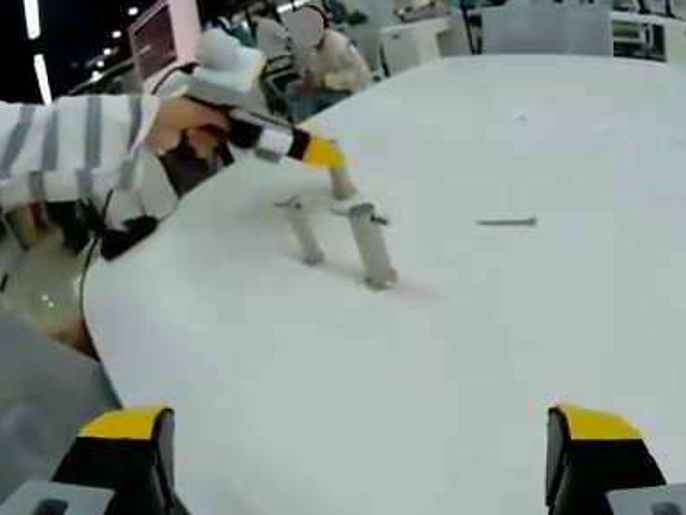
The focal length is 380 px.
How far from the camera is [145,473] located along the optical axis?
70 millimetres

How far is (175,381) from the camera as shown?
266 mm

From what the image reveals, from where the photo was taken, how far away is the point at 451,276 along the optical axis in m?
0.272

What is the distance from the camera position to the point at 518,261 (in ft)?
0.858

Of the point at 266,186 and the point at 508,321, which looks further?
the point at 266,186

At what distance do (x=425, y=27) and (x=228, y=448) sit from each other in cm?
372.1

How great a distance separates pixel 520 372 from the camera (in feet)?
0.625

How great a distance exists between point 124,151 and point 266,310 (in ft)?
0.716

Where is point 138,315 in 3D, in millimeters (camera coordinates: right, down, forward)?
(-220, 64, 359)

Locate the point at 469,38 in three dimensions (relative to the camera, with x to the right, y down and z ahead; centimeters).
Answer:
(130.4, -226.3, 324.3)

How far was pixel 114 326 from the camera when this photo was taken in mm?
356

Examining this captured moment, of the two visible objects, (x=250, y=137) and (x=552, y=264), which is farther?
(x=250, y=137)

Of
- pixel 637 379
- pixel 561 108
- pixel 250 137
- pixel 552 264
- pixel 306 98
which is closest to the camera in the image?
pixel 637 379

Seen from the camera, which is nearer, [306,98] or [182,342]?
[182,342]

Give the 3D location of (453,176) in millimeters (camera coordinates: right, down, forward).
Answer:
(123, -90, 398)

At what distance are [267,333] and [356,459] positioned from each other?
0.426 ft

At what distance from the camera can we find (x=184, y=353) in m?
0.290

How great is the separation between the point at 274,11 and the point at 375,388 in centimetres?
614.2

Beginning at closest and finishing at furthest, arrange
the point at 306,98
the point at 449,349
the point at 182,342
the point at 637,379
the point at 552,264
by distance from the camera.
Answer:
the point at 637,379 → the point at 449,349 → the point at 552,264 → the point at 182,342 → the point at 306,98

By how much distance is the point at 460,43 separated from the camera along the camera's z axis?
330.3cm

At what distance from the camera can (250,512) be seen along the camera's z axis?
16.7 centimetres

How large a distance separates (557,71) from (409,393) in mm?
797

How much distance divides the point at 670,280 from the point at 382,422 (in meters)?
0.222
